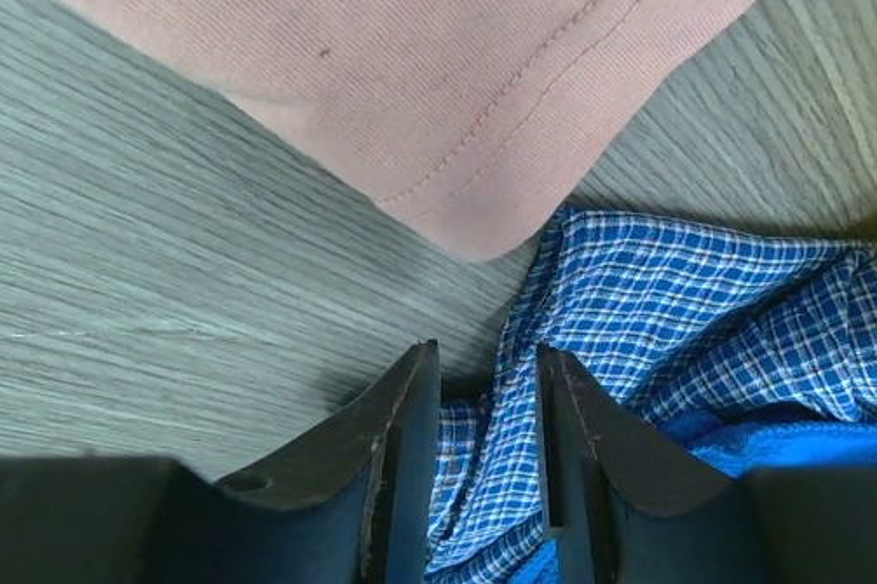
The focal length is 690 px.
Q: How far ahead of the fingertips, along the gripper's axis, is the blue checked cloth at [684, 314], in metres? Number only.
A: 0.029
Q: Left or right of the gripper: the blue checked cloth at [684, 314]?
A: right
